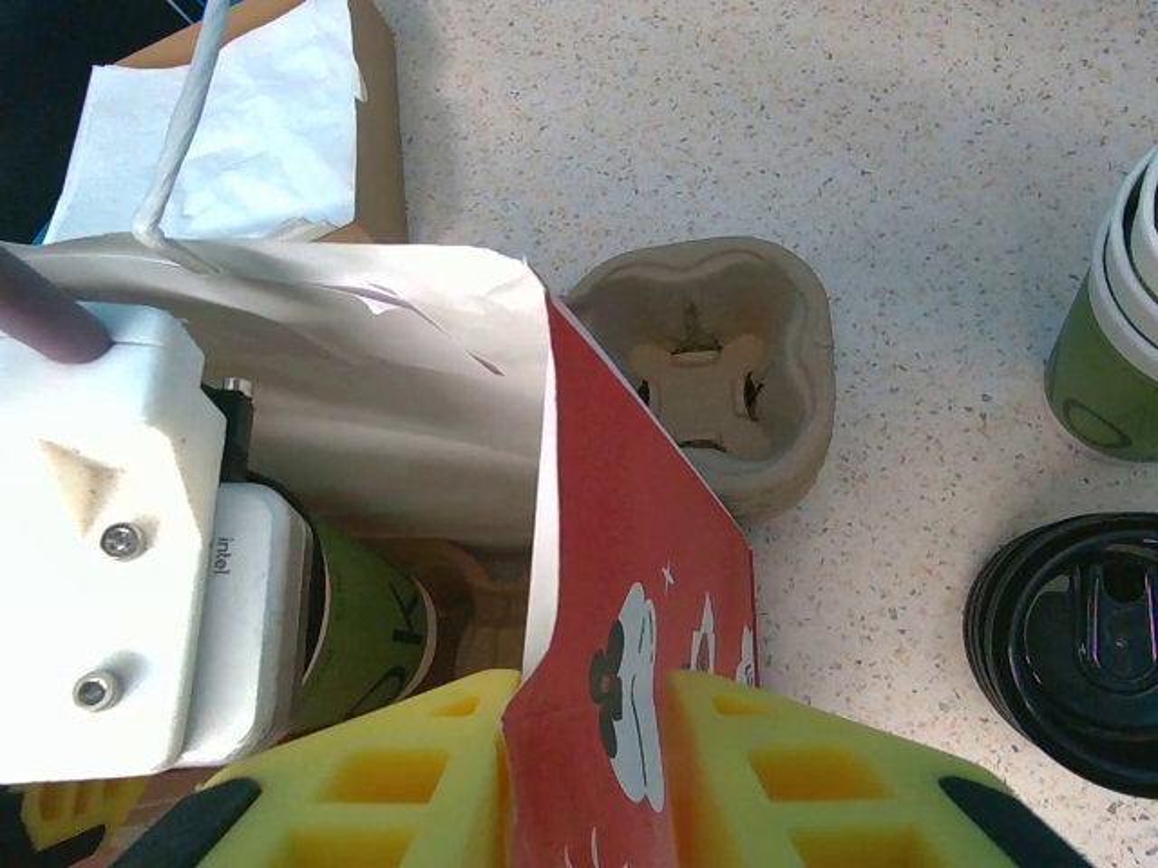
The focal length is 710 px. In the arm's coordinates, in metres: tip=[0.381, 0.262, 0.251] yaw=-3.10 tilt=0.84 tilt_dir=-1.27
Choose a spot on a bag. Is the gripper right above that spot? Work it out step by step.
Bag: at (634, 599)
Spot straight below the gripper: (592, 704)
Gap right in the image ≈ 0.003 m
Gap up in the image ≈ 0.015 m
Image right, in the arm's axes = (cos(yaw), sin(yaw)) = (cos(-3.10), sin(-3.10)) = (-0.999, -0.042)
Image up, in the arm's axes = (-sin(yaw), cos(yaw)) = (0.042, -0.999)
Move = gap right × image right + gap up × image up = 0.003 × (-0.999, -0.042) + 0.015 × (0.042, -0.999) = (-0.002, -0.015) m
Goal = tip + move = (0.381, 0.262) + (-0.002, -0.015) = (0.379, 0.247) m
Distance to move = √((-0.002)² + (-0.015)²) = 0.015 m
Lined up (within 0.02 m)? 0.015 < 0.02, so yes
